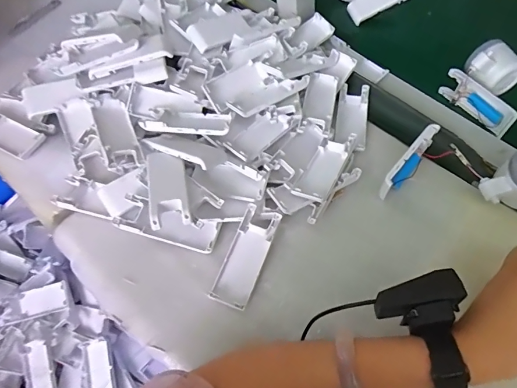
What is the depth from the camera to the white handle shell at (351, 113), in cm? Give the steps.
Opposite edges: (364, 84), (359, 151)
True size parallel to the image plane ≈ 8.6 cm
Apparent size = √((364 − 359)² + (151 − 84)²) = 67 px
Focal length ≈ 380 px
Depth = focal length × true size ÷ apparent size = 380 × 8.6 ÷ 67 = 48.8 cm
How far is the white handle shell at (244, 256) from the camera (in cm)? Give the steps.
Opposite edges: (267, 211), (225, 304)
True size parallel to the image plane ≈ 10.6 cm
Apparent size = √((267 − 225)² + (304 − 211)²) = 102 px
Depth = focal length × true size ÷ apparent size = 380 × 10.6 ÷ 102 = 39.5 cm
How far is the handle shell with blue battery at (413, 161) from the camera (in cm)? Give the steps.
Opposite edges: (439, 125), (380, 198)
True size parallel to the image plane ≈ 10.9 cm
Apparent size = √((439 − 380)² + (198 − 125)²) = 94 px
Depth = focal length × true size ÷ apparent size = 380 × 10.9 ÷ 94 = 44.1 cm
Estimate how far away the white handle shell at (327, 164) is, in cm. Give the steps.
Opposite edges: (352, 133), (313, 201)
True size parallel to the image plane ≈ 9.1 cm
Apparent size = √((352 − 313)² + (201 − 133)²) = 78 px
Depth = focal length × true size ÷ apparent size = 380 × 9.1 ÷ 78 = 44.3 cm
